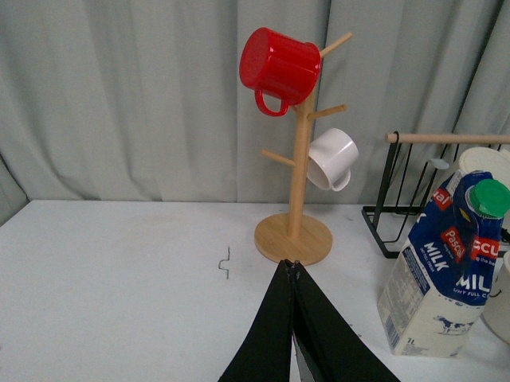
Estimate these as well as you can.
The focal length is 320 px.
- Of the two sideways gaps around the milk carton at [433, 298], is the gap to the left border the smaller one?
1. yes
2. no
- 2
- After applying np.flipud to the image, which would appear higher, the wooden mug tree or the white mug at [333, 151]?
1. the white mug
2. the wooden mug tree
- 2
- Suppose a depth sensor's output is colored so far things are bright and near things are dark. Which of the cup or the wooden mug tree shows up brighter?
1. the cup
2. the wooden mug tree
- 2
